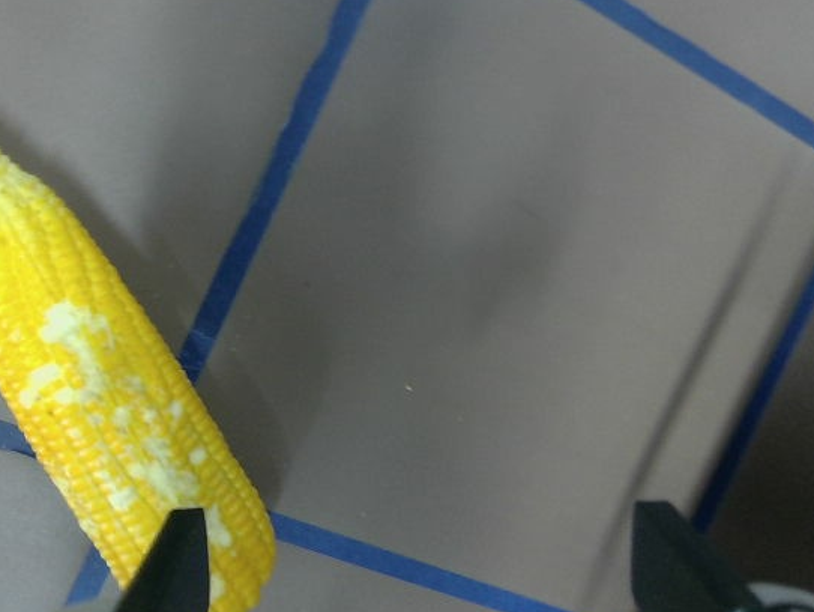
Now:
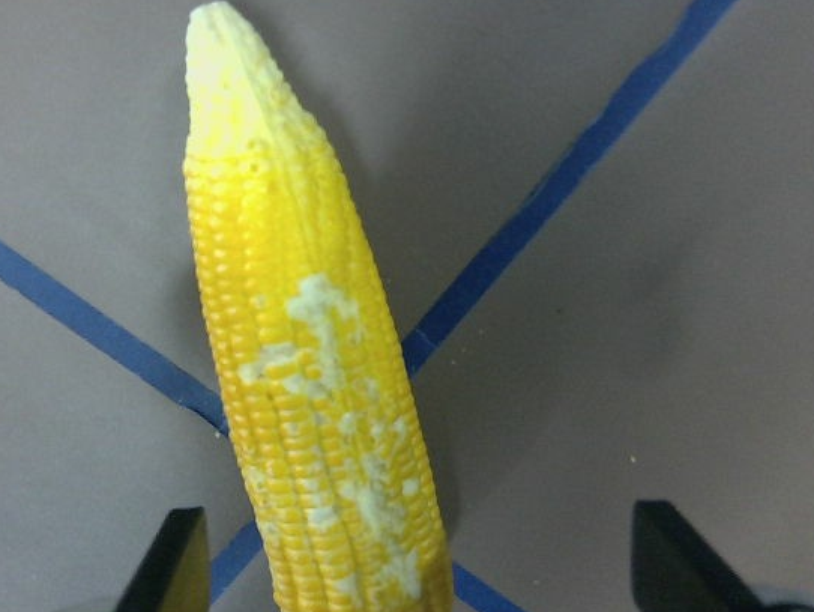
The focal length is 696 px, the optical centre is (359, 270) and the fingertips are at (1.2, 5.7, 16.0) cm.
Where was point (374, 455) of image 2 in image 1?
[153, 437]
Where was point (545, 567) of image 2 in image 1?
[367, 499]
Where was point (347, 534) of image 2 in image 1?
[149, 507]
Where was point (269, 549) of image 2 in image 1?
[95, 543]
